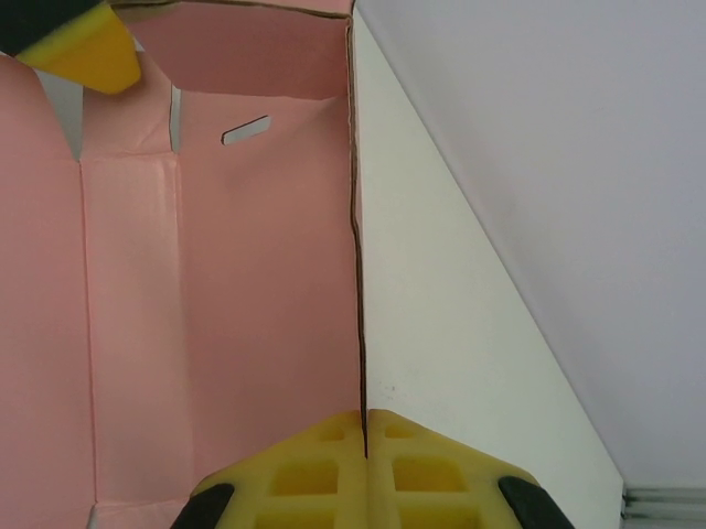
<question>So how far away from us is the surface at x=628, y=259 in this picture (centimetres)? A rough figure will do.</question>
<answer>44 centimetres.</answer>
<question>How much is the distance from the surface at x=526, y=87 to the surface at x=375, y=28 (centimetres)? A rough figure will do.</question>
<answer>18 centimetres.</answer>
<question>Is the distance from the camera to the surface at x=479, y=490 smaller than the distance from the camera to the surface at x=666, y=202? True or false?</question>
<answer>True.</answer>
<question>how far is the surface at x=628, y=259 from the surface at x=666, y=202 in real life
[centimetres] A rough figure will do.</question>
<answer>7 centimetres.</answer>
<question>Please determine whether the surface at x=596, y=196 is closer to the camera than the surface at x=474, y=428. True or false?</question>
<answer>False.</answer>
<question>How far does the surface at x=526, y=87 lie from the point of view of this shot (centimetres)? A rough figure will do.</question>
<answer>43 centimetres.</answer>
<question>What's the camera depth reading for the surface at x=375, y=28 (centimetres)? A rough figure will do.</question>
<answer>49 centimetres.</answer>
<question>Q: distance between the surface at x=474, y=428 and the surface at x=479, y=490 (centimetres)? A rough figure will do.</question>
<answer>34 centimetres.</answer>
